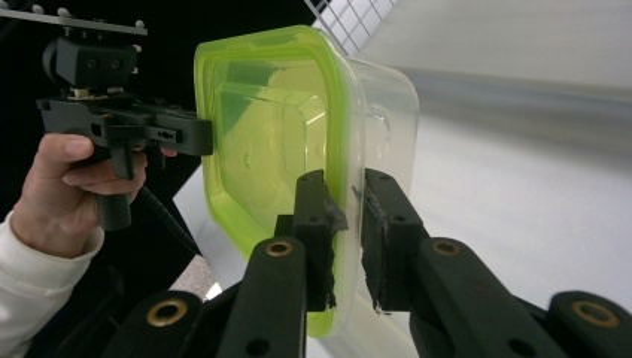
### Which is nearest the camera out of the surface at (x=160, y=155) and the surface at (x=249, y=120)?
surface at (x=249, y=120)

### How far from the camera would you say the green lid at (x=261, y=140) is? (in m) A rough figure will do. Leave out the unit.
0.18

### Depth reading at the surface at (x=82, y=38)? (in m) A rough figure will do. Leave out the unit.
0.22

### Find the depth of the surface at (x=514, y=231). (in m) A rough figure will do. Leave out the unit.
0.20

### which is deeper the surface at (x=580, y=66) or the surface at (x=114, y=208)
surface at (x=114, y=208)

### What's the depth to the surface at (x=589, y=29)? (in m) A rough figure will do. Leave out the unit.
0.23

### Between the green lid at (x=261, y=140) and the surface at (x=82, y=38), what's the distance? (in m) A rough figure will do. Leave out the unit.
0.15

